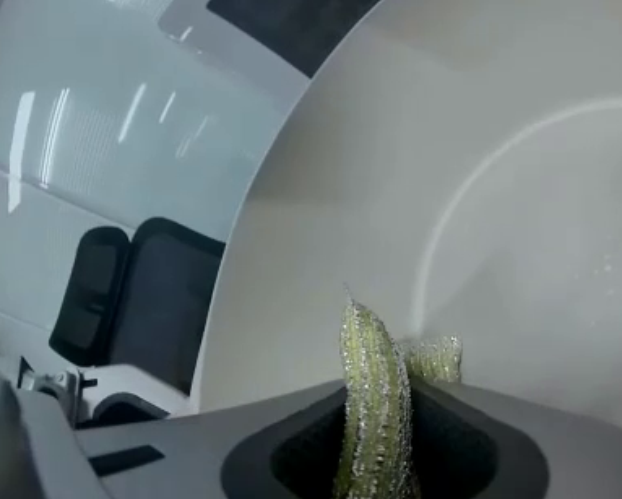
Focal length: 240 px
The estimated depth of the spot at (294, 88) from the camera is 27.2 centimetres.
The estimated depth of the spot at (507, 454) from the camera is 3.5 centimetres.
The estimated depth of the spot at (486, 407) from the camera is 5.6 centimetres.
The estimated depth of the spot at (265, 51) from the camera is 24.3 centimetres.
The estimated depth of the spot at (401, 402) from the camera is 7.4 centimetres.
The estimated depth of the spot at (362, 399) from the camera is 7.5 centimetres.
